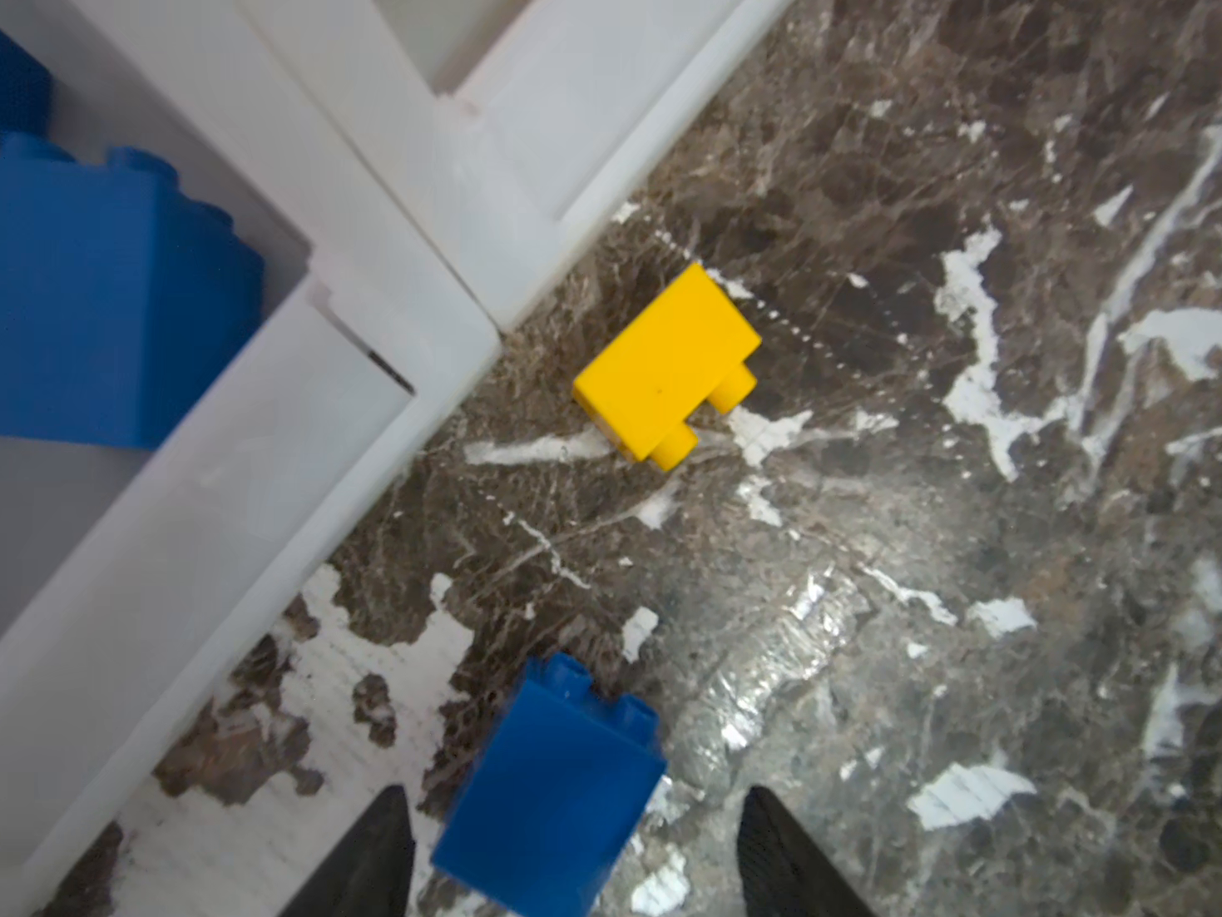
> I need to know whether the small yellow brick at (666,367) is too wide for fingers that open to 3.2 cm. Is it? (Y/N)
N
> From the blue brick at (550,795), which vertical direction in the image leads to the small yellow brick at (666,367)? Say up or down.
up
